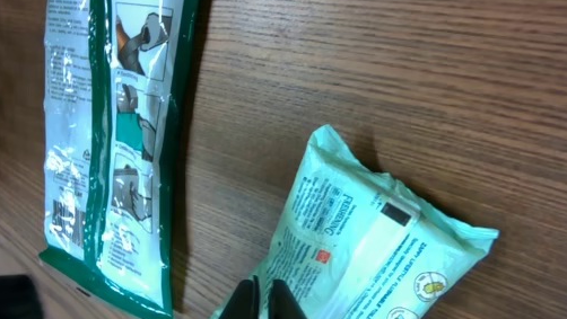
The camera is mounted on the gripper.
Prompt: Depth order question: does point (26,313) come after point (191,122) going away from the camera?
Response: No

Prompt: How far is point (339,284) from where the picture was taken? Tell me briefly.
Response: Point (339,284) sits about 0.161 m away.

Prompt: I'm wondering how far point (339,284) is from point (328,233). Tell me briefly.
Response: Best guess: 0.024 m.

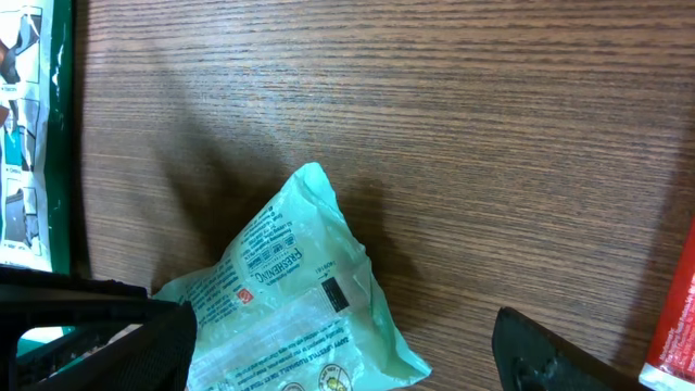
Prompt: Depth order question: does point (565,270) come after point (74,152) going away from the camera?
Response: No

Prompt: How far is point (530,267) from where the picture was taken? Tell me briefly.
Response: Point (530,267) sits about 0.124 m away.

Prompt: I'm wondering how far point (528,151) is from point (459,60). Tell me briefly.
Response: Best guess: 0.040 m.

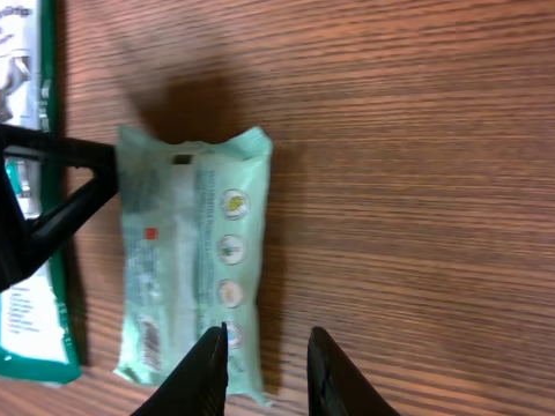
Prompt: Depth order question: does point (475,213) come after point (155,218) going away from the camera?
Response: No

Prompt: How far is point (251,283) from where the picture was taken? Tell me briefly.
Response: Point (251,283) sits about 0.163 m away.

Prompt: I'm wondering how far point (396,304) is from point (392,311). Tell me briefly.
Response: Best guess: 0.003 m.

